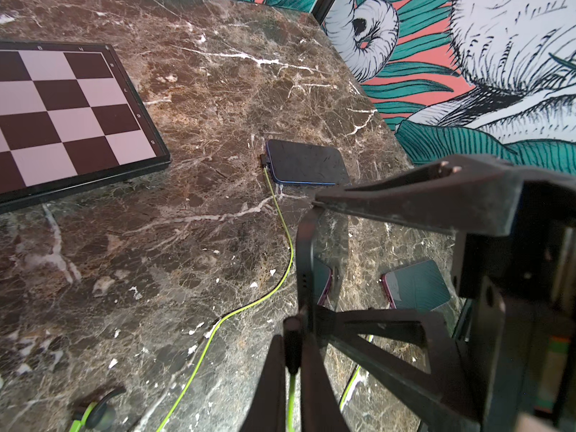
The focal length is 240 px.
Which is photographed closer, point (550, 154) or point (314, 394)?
point (314, 394)

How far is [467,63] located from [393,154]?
0.225 metres

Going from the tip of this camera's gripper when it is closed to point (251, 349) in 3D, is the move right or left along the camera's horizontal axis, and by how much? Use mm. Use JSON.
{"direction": "left", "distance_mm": 40}

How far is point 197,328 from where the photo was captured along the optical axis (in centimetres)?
23.5

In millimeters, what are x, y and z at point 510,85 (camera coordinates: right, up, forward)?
(440, 241, 460)

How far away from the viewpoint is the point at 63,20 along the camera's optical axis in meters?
0.286

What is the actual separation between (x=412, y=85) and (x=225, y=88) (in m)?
0.469

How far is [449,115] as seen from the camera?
54.9 cm

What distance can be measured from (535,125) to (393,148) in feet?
0.843

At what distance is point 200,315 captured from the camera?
24.0 cm

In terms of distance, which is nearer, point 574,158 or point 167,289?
point 167,289

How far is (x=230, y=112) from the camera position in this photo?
0.356 meters

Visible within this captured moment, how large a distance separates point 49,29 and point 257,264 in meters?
0.342

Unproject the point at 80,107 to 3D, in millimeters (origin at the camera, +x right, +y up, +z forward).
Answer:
(-196, 96, 230)

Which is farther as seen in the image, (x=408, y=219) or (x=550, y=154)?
(x=550, y=154)

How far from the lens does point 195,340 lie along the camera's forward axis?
231mm

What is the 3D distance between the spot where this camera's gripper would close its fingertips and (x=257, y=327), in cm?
18.0

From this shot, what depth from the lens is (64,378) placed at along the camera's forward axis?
18.3 cm

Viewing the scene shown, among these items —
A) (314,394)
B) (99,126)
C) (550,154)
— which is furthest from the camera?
(550,154)

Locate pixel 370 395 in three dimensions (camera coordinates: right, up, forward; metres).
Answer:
(0.099, -0.201, 0.295)

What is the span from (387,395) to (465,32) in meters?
0.639

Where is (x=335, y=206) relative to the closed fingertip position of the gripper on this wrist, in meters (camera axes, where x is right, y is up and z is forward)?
(0.020, 0.052, 0.015)

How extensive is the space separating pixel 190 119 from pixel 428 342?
33.2 centimetres

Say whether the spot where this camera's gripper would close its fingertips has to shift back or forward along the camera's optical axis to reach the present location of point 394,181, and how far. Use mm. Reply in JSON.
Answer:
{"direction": "forward", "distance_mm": 24}

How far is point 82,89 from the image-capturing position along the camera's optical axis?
237 millimetres

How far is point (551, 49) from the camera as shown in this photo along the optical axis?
1.342 ft

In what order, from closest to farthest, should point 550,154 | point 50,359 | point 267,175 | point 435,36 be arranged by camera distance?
point 50,359 → point 267,175 → point 550,154 → point 435,36
